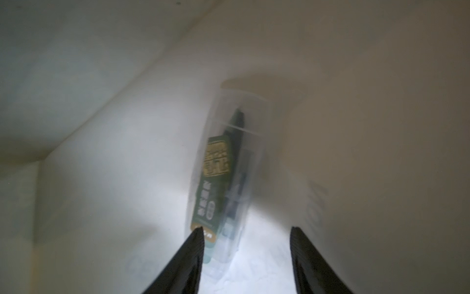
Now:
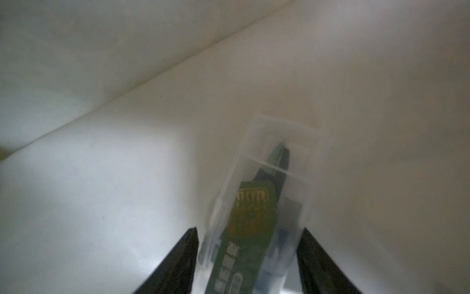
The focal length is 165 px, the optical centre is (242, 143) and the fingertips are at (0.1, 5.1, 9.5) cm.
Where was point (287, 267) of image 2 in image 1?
[251, 199]
